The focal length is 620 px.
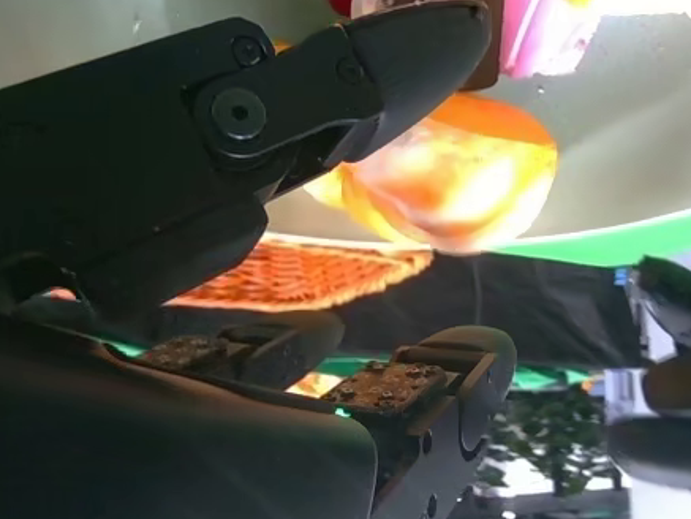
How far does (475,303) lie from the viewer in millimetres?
1031

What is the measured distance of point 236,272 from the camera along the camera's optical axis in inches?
17.11

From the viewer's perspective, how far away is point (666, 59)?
0.572ft

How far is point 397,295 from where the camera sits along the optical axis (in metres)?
0.986

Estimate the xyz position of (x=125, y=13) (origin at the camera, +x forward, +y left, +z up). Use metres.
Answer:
(0.155, 0.054, 0.060)

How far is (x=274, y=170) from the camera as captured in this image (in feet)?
0.278

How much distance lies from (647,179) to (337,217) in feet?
0.329

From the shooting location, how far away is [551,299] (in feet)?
3.544

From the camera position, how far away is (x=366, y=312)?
96.7 centimetres

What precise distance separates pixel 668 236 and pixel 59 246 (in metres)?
0.569

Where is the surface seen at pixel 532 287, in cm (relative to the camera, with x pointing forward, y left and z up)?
(107.0, -33.0, -4.9)

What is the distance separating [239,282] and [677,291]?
297 mm

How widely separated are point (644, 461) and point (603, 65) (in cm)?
12.4

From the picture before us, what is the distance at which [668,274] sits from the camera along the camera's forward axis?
208 mm

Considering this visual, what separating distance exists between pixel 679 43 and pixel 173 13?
0.140m

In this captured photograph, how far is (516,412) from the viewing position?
4.780 metres

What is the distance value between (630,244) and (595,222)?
1.373 feet

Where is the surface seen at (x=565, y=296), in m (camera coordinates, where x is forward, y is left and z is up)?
(1.087, -0.397, -0.067)
